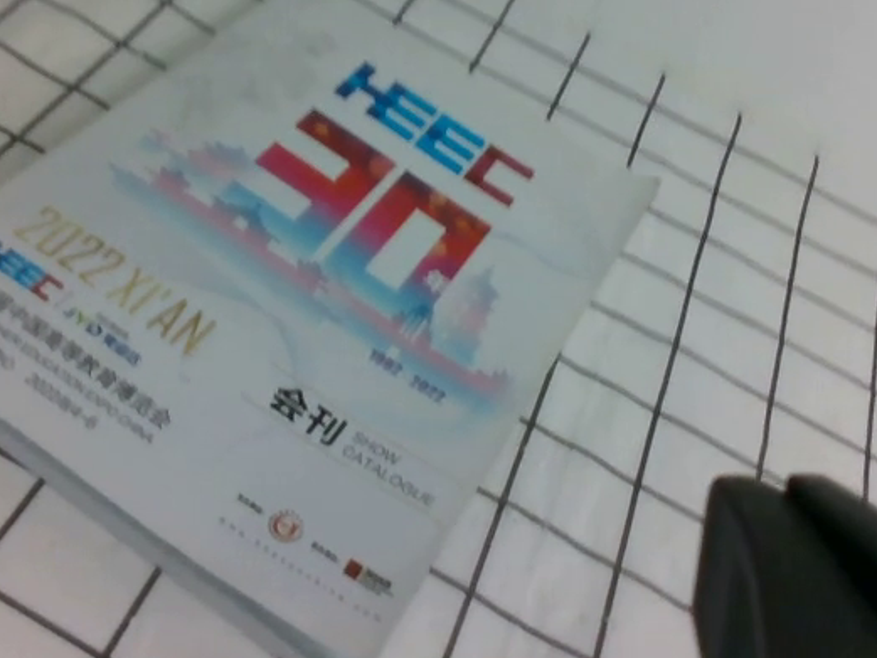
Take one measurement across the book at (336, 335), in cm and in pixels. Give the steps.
True size ≈ 21.4 cm
Opposite edges: (48, 153), (506, 443)
Size in pixels = √((506 - 48)² + (443 - 153)²) = 542 px
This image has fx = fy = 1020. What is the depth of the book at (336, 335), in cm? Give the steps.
Depth = focal length × true size / size in pixels = 1020 × 21.4 / 542 = 40.3 cm
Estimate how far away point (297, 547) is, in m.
0.335
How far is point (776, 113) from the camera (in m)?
0.586
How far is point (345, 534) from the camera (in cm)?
34.4
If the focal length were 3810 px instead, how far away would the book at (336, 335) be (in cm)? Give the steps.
Depth = focal length × true size / size in pixels = 3810 × 21.4 / 542 = 150.4 cm
